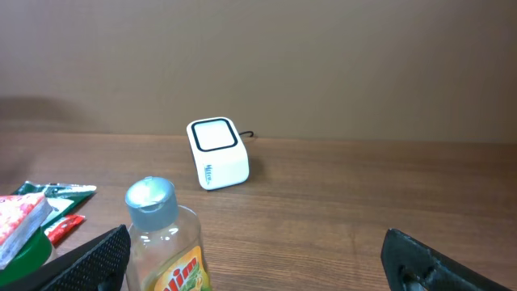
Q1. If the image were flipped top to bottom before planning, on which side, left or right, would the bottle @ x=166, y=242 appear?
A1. Left

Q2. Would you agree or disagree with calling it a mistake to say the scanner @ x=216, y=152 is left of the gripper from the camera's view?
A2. Disagree

